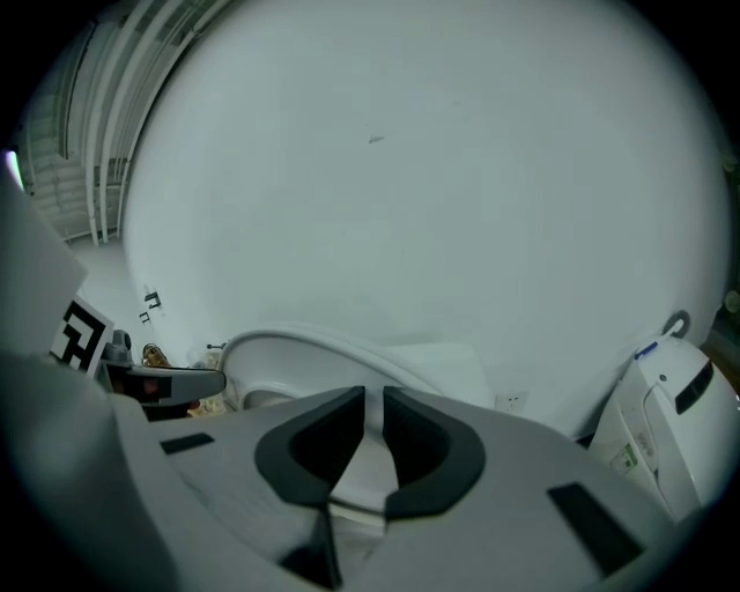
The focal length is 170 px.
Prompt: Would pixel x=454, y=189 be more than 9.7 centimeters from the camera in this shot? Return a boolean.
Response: true

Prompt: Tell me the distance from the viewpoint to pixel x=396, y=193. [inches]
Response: approximately 10.3 inches

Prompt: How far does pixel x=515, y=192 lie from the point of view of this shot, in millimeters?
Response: approximately 207 millimeters

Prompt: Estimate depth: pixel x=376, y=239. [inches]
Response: approximately 11.6 inches

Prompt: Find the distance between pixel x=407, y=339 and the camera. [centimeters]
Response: approximately 34.1 centimeters

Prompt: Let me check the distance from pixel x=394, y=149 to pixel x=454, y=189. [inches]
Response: approximately 4.7 inches

